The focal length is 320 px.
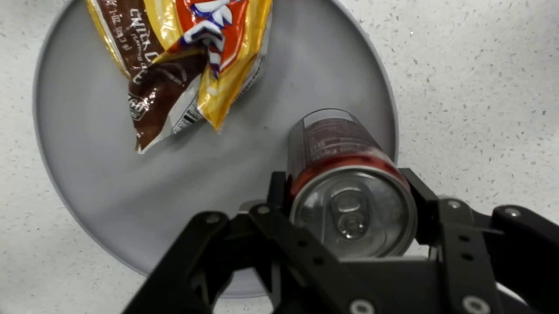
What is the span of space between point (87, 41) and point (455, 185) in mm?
284

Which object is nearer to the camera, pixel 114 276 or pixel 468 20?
pixel 468 20

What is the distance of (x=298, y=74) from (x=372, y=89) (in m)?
0.05

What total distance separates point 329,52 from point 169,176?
0.511 feet

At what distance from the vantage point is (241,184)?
0.25 m

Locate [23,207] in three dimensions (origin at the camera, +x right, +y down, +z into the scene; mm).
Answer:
(-232, 49, 286)

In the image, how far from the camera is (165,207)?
0.876 feet

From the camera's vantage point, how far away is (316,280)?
0.08m

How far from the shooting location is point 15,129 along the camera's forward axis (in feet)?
0.85

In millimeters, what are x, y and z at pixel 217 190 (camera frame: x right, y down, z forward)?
(-53, 30, 257)

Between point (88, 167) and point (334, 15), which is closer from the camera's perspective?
point (334, 15)

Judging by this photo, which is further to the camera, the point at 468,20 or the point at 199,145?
the point at 199,145

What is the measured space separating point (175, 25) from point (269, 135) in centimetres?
9.5

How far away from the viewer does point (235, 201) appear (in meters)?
0.26

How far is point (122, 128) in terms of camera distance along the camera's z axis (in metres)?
0.25

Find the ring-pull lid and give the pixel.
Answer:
[349,218]

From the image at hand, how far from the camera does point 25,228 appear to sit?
294 millimetres

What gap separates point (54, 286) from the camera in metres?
0.32
